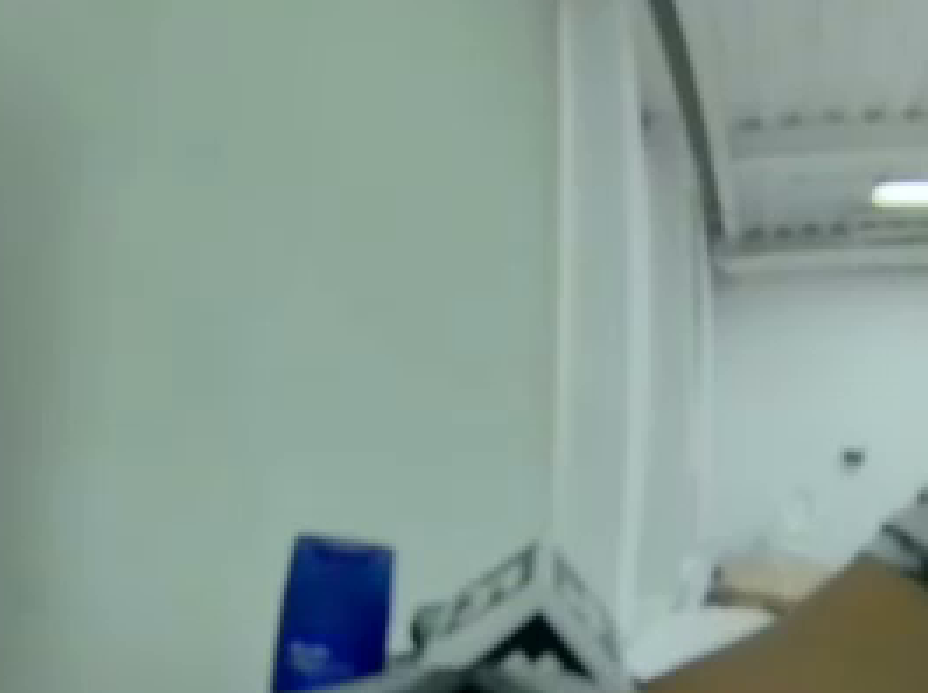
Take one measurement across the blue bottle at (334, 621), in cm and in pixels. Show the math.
Physical span ~ 5.2 cm
Endpoints: (282, 615), (390, 629)
Span in the image = sqrt((390 - 282)**2 + (629 - 615)**2) = 109 px
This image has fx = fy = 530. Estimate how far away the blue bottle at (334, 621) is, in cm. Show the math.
Depth = focal length * physical span / span in the image = 530 * 5.2 / 109 = 25.3 cm
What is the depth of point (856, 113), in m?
2.037
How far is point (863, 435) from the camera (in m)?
3.189
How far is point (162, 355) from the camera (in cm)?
39.3
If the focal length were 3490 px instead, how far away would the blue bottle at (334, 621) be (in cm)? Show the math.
Depth = focal length * physical span / span in the image = 3490 * 5.2 / 109 = 166.5 cm
